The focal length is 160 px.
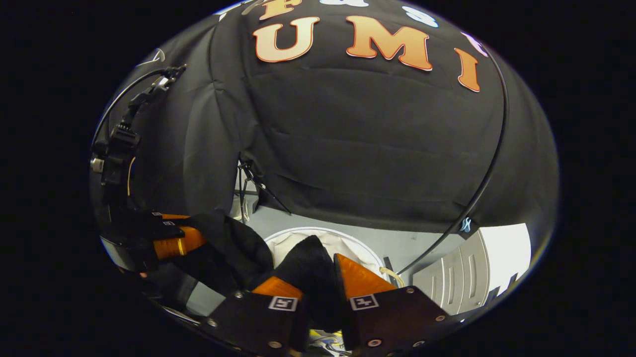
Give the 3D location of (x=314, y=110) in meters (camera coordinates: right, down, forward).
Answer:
(-0.018, -0.345, 0.609)

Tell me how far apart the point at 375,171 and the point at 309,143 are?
14.36 inches

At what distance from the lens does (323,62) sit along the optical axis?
0.45 meters

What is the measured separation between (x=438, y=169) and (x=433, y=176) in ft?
0.19

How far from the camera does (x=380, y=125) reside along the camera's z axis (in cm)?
59.9

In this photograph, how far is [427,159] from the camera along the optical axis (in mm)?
653

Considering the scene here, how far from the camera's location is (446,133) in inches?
21.04

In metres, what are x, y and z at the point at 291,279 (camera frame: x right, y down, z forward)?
(-0.019, 0.077, 0.090)

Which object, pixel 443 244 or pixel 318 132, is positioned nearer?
pixel 318 132

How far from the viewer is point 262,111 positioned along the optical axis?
65.8cm

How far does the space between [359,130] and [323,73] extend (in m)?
0.32

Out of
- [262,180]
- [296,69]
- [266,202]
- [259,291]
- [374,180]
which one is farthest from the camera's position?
[266,202]

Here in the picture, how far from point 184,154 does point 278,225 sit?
87.3cm

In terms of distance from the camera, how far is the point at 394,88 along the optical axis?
1.551ft

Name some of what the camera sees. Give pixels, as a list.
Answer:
- white hamper (298, 233)

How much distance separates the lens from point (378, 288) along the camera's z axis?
7.5 cm

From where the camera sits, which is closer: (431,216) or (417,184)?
(417,184)

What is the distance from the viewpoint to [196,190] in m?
0.72
